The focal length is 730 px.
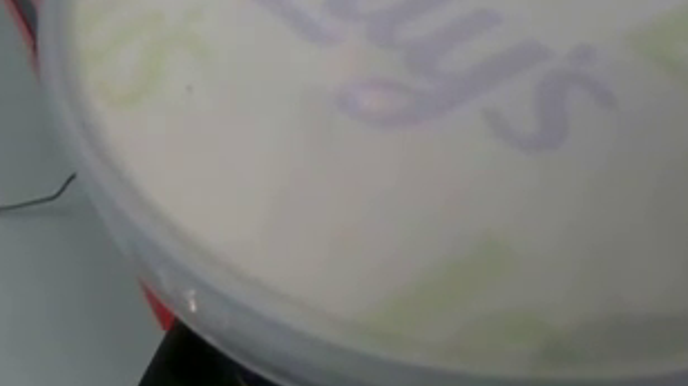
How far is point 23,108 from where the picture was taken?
1.558 metres

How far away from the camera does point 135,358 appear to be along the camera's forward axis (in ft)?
4.094

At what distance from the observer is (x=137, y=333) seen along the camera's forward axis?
127.3 cm

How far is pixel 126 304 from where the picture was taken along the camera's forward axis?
1.303 metres

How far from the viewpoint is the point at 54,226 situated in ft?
4.634

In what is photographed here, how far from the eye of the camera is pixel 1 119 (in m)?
1.545

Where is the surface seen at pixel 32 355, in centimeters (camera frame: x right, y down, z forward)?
(-53.7, 28.3, 127.3)

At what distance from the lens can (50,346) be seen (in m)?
1.280

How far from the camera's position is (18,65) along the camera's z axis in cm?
162.0

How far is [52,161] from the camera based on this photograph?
1.472 meters
